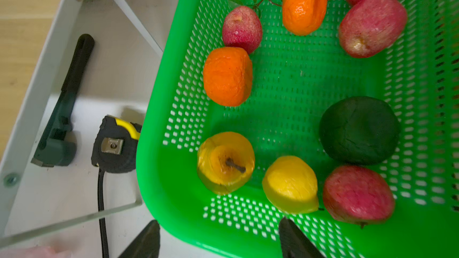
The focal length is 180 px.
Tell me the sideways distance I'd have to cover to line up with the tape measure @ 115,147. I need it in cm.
left 13.8 centimetres
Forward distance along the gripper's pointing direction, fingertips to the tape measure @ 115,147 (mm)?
roughly 144 millimetres
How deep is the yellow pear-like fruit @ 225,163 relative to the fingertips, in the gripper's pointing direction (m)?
roughly 0.064 metres
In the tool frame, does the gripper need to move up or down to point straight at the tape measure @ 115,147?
down
